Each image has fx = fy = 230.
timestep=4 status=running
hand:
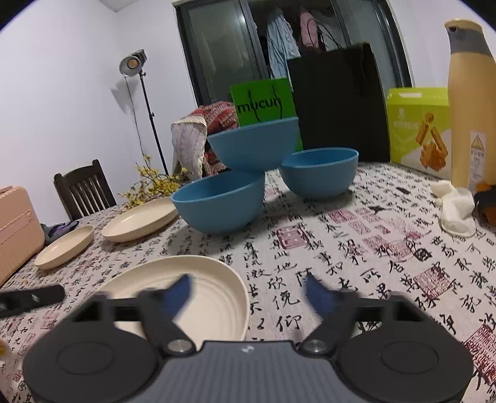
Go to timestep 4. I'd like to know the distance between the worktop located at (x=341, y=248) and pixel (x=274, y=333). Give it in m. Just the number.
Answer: 0.136
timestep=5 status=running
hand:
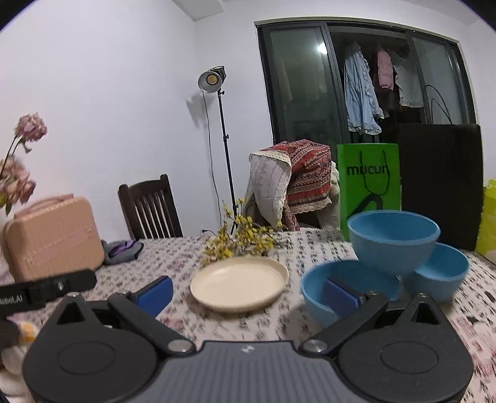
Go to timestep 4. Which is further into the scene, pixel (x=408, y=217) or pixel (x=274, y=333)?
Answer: pixel (x=408, y=217)
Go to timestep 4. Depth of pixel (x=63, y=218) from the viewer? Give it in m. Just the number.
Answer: 0.872
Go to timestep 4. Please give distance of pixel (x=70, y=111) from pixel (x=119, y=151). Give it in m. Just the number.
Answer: 0.599
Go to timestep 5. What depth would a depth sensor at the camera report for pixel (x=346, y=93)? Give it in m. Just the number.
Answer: 2.270
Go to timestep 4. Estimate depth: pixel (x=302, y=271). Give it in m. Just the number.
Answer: 0.237
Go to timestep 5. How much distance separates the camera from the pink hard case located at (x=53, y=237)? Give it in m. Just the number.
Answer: 0.464
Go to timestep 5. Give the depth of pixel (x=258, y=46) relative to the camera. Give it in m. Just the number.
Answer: 1.690
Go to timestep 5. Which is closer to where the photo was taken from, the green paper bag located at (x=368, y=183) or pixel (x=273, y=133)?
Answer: green paper bag located at (x=368, y=183)
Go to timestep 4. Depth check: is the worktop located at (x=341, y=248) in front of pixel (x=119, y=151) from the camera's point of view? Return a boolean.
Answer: True
